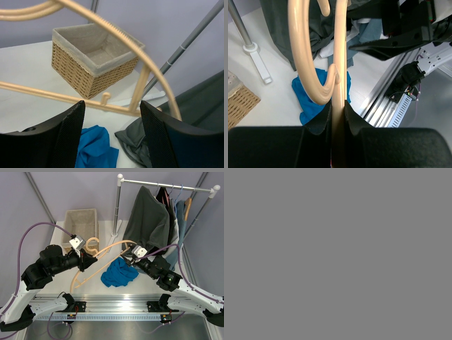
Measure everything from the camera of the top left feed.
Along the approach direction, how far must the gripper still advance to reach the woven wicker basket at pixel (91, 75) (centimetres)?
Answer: 25.2 centimetres
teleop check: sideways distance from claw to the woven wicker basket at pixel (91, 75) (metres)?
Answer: 0.074 metres left
